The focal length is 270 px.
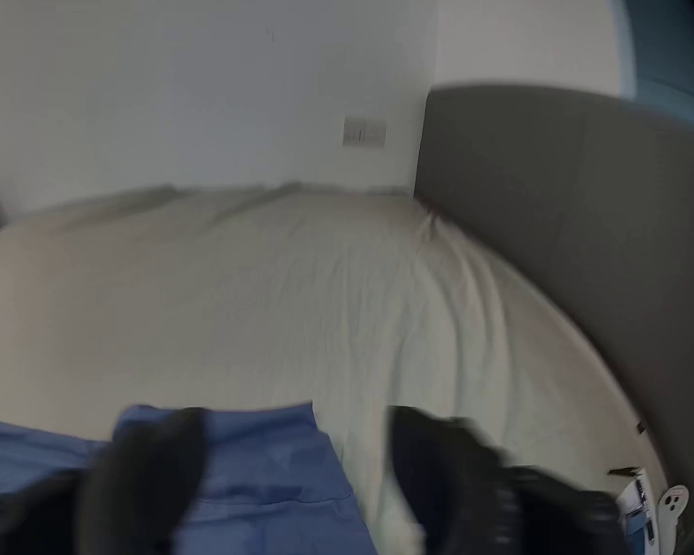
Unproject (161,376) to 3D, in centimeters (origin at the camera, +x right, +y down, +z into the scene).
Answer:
(-22.0, 12.1, 26.2)

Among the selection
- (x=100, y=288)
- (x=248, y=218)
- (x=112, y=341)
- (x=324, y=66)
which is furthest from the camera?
(x=324, y=66)

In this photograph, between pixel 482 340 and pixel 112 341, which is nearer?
pixel 112 341

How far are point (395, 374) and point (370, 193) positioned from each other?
0.92 metres

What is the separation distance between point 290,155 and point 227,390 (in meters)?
0.97

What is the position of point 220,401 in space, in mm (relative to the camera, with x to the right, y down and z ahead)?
(-136, 137, 257)

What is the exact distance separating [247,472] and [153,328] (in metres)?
0.26

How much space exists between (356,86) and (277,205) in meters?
0.60

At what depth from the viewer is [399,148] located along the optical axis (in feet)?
3.57

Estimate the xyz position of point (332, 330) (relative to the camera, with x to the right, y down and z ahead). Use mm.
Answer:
(-19, 76, 385)

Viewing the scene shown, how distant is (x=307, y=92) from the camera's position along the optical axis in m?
0.89

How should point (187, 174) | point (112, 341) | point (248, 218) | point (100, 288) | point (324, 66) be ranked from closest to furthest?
point (112, 341), point (100, 288), point (248, 218), point (324, 66), point (187, 174)

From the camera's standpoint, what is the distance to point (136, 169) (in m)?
0.85

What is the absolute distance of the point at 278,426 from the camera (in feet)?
0.79

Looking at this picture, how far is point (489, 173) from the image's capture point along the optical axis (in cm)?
69.9

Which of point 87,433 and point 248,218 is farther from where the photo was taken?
point 248,218

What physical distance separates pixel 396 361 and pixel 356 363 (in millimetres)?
55

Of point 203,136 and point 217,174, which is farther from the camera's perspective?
point 217,174

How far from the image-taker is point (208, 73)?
0.75 meters

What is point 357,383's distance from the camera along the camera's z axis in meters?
0.31

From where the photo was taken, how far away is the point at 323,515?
0.17 metres

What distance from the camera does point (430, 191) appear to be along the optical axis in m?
1.03

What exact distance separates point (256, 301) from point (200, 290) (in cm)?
10.5
